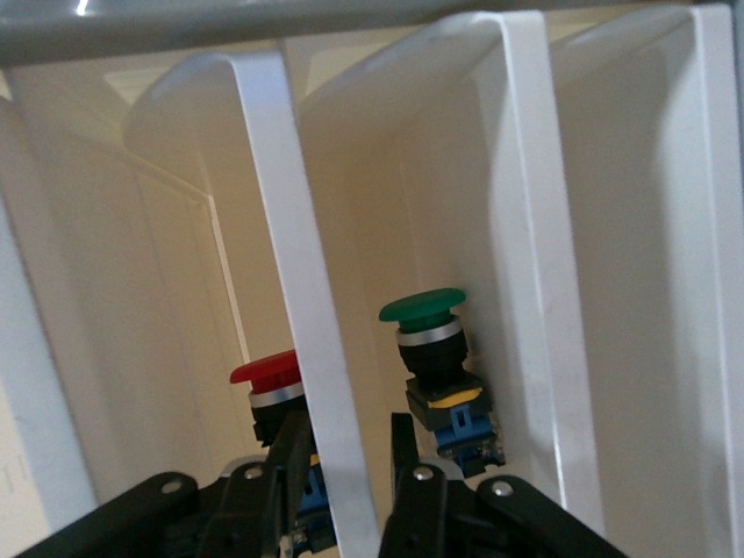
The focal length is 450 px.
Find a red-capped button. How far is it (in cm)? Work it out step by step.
Location: (272, 372)
Endpoints: (260, 359), (270, 391)
Apparent size = sqrt((270 - 260)^2 + (391 - 359)^2) = 34 px
Actual size ≈ 1.4 cm
Distance = focal length * actual size / apparent size = 450 * 1.4 / 34 = 18.5 cm
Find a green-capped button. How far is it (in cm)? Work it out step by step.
Location: (424, 310)
Endpoints: (383, 320), (460, 303)
Apparent size = sqrt((460 - 383)^2 + (320 - 303)^2) = 79 px
Actual size ≈ 3.4 cm
Distance = focal length * actual size / apparent size = 450 * 3.4 / 79 = 19.4 cm
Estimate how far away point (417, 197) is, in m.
0.218
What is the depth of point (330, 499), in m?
0.123
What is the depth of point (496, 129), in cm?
12.8
